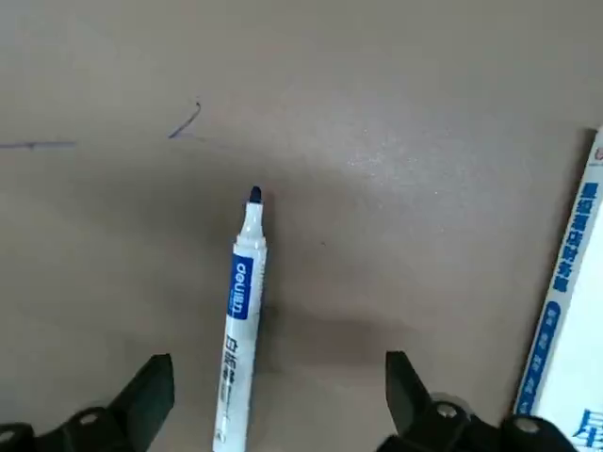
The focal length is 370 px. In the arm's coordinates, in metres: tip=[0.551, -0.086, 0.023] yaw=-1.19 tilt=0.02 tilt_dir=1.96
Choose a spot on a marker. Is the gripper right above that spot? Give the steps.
Marker: pixel (250, 250)
Going straight down, the gripper lands at: (285, 337)
Offset right in the image ≈ -0.014 m
Offset up in the image ≈ 0.045 m
Image right, in the arm's axes = (cos(yaw), sin(yaw)) = (cos(-1.19), sin(-1.19)) = (0.372, -0.928)
Image up, in the arm's axes = (-sin(yaw), cos(yaw)) = (0.928, 0.372)
Move = offset right × image right + offset up × image up = -0.014 × (0.372, -0.928) + 0.045 × (0.928, 0.372) = (0.037, 0.030) m
Target = tip + move = (0.551, -0.086) + (0.037, 0.030) = (0.588, -0.056) m
Length of the move = √(0.037² + 0.030²) = 0.048 m
Lined up (within 0.02 m)? 0.048 ≥ 0.02, so no
